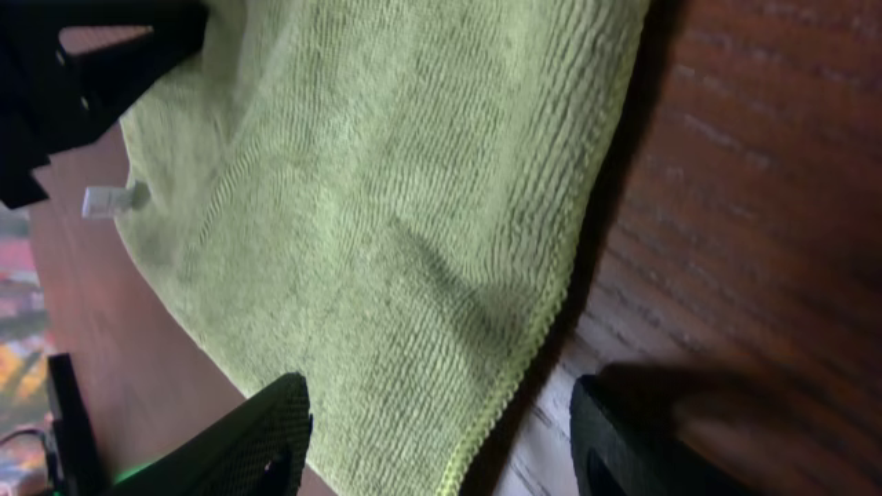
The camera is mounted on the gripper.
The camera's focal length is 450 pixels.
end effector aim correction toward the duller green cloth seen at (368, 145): 21 millimetres to the left; 42 millimetres up
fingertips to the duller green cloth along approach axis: 65 millimetres
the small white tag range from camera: 278 millimetres
